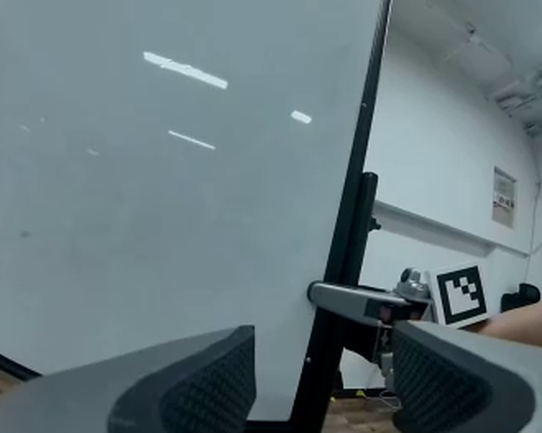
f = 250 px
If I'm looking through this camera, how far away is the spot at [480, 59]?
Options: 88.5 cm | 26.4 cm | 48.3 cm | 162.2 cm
162.2 cm
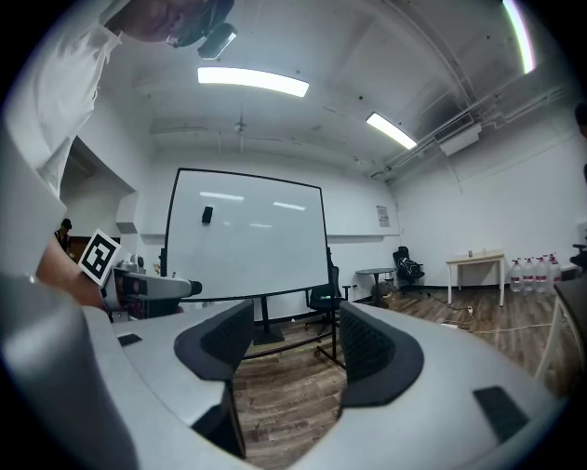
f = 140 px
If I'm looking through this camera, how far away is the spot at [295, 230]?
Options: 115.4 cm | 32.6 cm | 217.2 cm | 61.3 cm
115.4 cm
